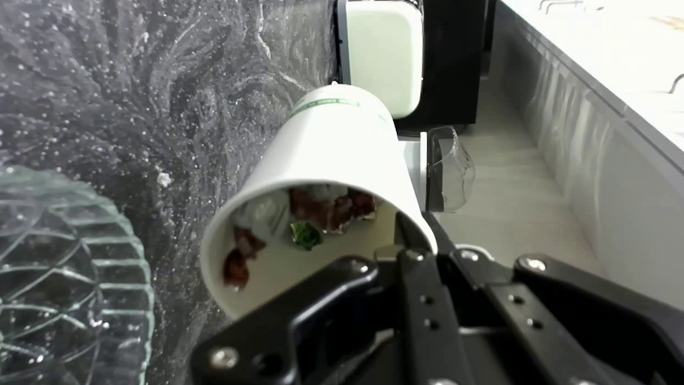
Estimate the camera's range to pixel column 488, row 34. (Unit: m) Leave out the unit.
1.706

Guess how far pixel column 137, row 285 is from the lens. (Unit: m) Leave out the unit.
0.179

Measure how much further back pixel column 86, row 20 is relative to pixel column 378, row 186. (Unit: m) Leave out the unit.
0.080

